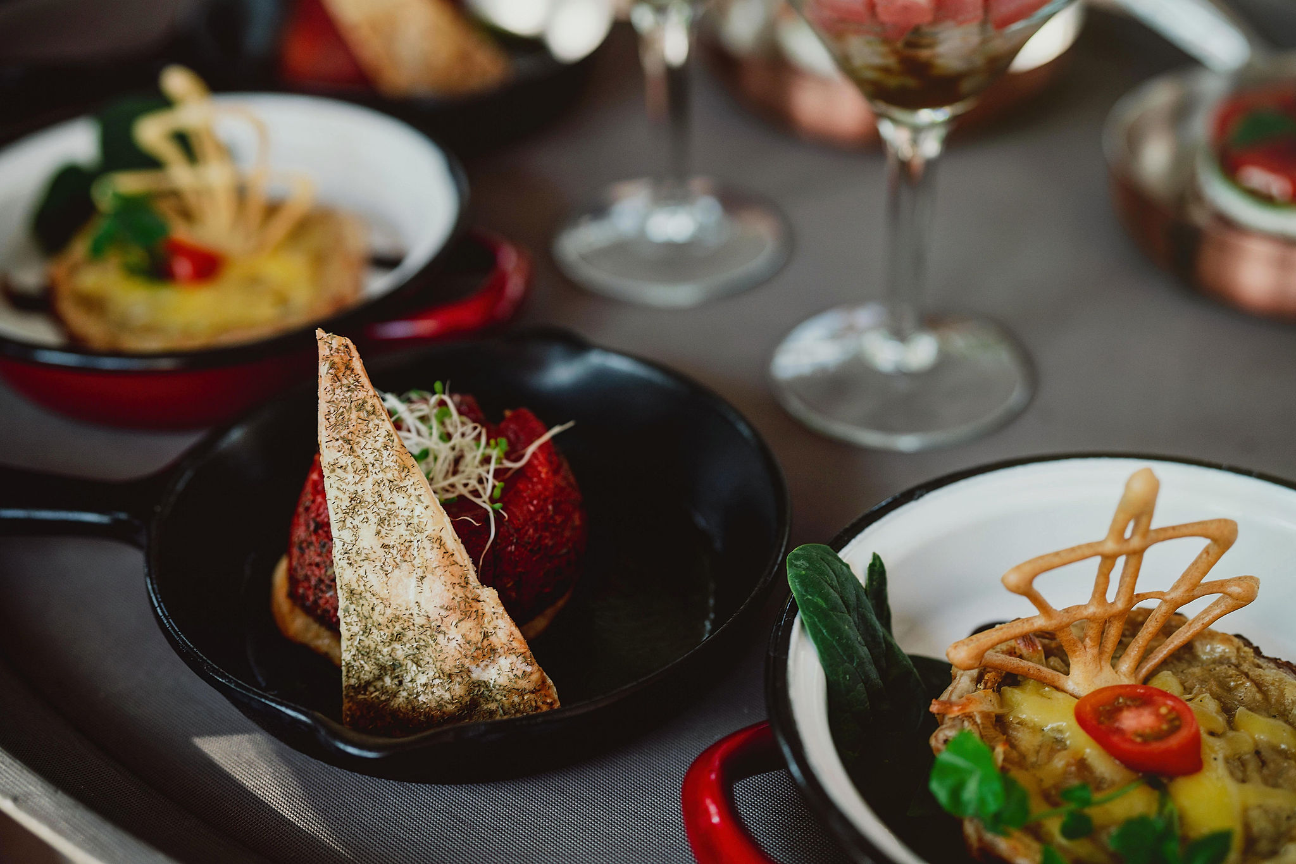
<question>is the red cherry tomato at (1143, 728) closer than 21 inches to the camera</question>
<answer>Yes</answer>
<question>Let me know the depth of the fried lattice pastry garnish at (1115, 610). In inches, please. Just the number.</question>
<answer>14.5</answer>
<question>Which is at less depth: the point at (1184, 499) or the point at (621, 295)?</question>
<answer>point at (1184, 499)</answer>
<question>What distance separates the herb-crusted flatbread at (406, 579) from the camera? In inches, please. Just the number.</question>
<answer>15.5</answer>
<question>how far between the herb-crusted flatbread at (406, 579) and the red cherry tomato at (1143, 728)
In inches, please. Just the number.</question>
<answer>6.6</answer>
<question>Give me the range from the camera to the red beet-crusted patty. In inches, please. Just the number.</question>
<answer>17.2</answer>
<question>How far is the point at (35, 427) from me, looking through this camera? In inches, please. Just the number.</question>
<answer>21.8</answer>
